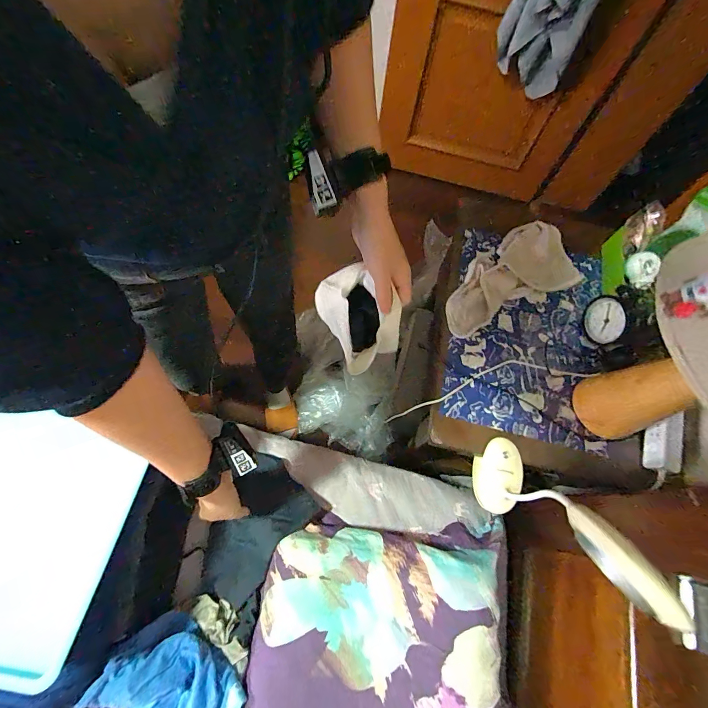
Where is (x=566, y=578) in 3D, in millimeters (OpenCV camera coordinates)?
(318, 337, 533)

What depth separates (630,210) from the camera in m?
0.80

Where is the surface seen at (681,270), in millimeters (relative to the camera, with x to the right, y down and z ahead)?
(687, -175, 745)

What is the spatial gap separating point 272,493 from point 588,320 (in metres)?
0.69

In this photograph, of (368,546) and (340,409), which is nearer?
(368,546)

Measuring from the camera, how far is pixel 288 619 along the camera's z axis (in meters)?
0.50

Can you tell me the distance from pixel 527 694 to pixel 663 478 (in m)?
0.40

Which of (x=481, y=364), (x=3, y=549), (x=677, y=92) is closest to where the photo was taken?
(x=3, y=549)

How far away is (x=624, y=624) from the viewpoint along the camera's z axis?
42.8 cm

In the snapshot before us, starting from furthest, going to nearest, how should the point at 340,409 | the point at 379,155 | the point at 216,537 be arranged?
the point at 340,409 → the point at 216,537 → the point at 379,155

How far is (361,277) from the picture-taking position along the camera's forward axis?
46.9 centimetres

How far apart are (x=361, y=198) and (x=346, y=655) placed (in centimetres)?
60.9

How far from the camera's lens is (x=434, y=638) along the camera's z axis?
0.49 m

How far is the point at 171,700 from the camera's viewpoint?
1.571 ft

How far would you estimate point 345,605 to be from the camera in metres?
0.52

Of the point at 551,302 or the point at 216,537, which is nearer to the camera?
the point at 216,537

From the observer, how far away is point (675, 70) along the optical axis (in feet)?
2.48

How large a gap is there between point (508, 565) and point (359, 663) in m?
0.33

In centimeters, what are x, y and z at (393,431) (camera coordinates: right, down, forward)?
(12.5, 24.3, 111.3)

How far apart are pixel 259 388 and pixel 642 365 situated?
3.283 ft

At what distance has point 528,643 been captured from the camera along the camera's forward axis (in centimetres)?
57.4

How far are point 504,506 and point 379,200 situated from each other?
499 millimetres

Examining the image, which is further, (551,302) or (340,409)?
(340,409)
